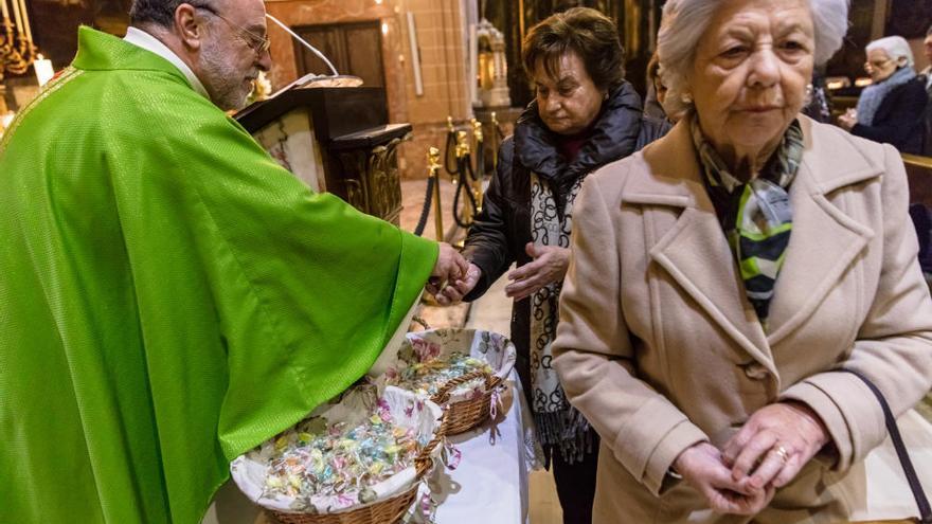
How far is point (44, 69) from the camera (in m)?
5.277
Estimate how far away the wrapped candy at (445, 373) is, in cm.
182.2
